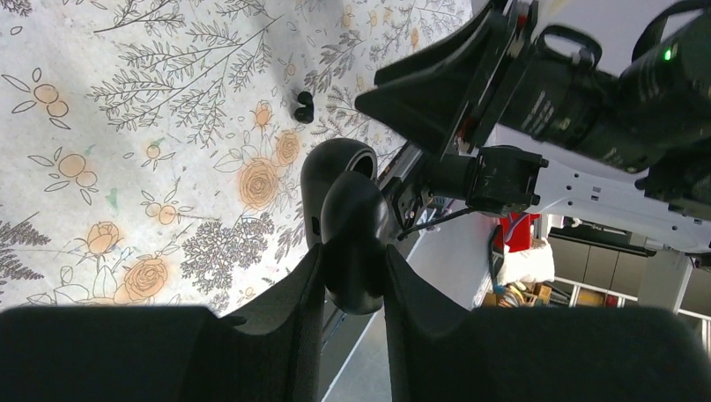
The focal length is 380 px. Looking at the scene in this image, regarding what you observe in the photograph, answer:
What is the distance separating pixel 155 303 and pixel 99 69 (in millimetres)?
147

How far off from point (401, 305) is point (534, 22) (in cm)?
20.8

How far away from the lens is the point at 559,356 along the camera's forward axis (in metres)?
0.031

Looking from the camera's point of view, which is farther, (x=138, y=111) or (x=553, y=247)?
(x=553, y=247)

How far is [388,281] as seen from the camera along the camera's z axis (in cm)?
11.6

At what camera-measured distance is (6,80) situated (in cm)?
17.5

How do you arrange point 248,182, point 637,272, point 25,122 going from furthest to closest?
point 637,272 > point 248,182 > point 25,122

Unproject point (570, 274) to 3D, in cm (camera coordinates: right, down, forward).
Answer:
(228.9, 78.7, 396.0)

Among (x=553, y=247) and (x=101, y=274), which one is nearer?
(x=101, y=274)

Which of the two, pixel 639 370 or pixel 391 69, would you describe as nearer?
pixel 639 370

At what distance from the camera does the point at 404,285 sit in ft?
0.323

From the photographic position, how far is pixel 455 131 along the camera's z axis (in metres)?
0.264

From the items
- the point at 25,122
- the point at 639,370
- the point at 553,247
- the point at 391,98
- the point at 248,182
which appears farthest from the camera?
the point at 553,247

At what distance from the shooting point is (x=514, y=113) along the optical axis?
0.250 metres

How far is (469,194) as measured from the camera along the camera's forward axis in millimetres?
492

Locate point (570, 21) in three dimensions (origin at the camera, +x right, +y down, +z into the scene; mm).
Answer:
(349, -292, 602)

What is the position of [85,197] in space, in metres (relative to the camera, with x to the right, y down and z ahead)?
(-0.148, -0.002, 0.208)

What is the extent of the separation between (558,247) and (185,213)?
4516 millimetres

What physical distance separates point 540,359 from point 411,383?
0.048 m

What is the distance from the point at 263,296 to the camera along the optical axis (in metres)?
0.092

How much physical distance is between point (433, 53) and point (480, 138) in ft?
0.275

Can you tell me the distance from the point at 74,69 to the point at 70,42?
0.013 meters

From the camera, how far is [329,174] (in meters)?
0.134
